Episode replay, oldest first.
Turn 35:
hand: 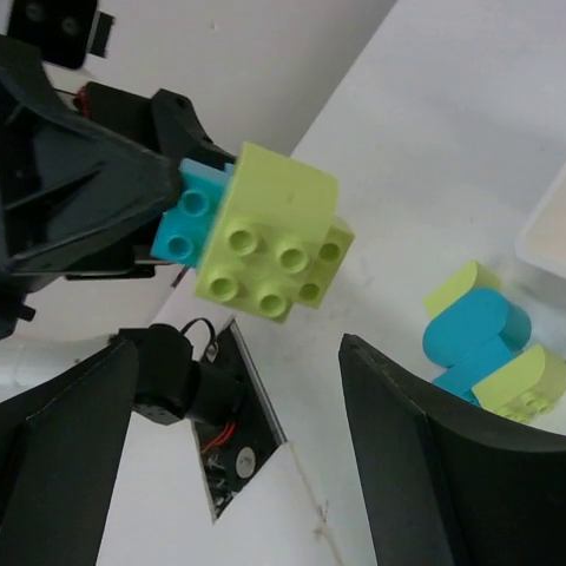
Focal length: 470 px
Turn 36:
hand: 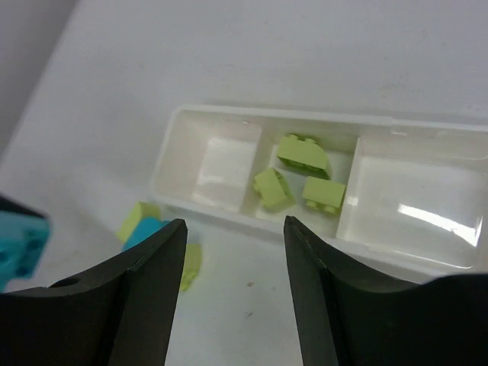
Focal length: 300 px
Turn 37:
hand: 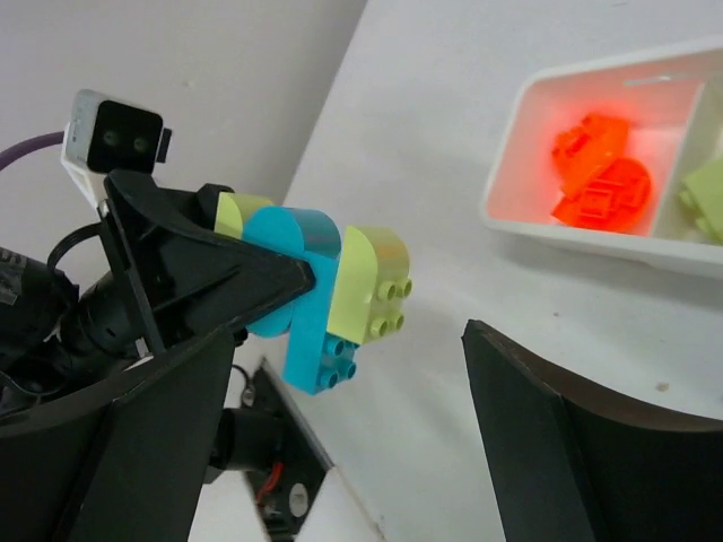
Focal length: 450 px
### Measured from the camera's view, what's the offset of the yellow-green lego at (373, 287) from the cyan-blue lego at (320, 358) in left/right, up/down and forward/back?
right 0.9 in, up 1.3 in, back 0.6 in

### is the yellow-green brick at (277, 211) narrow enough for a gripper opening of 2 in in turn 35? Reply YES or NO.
YES

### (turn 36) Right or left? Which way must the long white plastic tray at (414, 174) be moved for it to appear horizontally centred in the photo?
left

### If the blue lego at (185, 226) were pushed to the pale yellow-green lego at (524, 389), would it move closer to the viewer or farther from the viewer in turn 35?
farther

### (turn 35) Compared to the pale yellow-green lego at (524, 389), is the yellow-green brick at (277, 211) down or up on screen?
up

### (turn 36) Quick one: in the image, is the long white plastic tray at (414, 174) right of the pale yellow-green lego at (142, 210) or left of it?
right

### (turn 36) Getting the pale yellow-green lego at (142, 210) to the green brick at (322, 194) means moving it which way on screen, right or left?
right

